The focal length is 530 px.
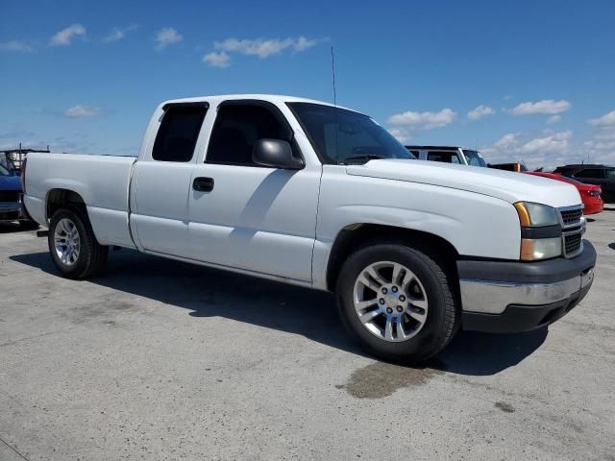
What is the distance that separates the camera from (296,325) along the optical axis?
14.8 ft

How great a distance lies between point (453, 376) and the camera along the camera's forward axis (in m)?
3.50

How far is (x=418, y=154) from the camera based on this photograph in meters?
13.0

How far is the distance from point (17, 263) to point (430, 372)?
583 centimetres

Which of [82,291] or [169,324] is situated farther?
[82,291]

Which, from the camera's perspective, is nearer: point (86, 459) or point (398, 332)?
point (86, 459)

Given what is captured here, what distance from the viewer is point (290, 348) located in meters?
3.94

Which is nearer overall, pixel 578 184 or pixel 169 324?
pixel 169 324

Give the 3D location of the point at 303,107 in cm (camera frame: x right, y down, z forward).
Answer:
(-4, -104, 441)

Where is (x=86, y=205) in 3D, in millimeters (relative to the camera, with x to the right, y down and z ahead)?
(-2327, -269, 5551)

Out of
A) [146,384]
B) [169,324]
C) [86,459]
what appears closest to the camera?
[86,459]

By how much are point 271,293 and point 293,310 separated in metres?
0.64

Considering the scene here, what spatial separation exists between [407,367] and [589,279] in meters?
1.43

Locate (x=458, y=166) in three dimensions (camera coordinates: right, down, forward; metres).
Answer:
(1.14, -0.48, 3.97)

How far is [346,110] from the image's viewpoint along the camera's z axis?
497 cm

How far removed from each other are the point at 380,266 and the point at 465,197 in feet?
2.48

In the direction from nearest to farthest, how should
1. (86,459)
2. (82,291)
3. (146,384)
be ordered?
(86,459) < (146,384) < (82,291)

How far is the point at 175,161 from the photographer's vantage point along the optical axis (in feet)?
15.9

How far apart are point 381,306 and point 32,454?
2.24m

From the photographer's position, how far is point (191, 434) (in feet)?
8.75

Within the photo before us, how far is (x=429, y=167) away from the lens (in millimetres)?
3746

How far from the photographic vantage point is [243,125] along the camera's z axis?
450 centimetres

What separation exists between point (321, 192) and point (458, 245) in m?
1.07
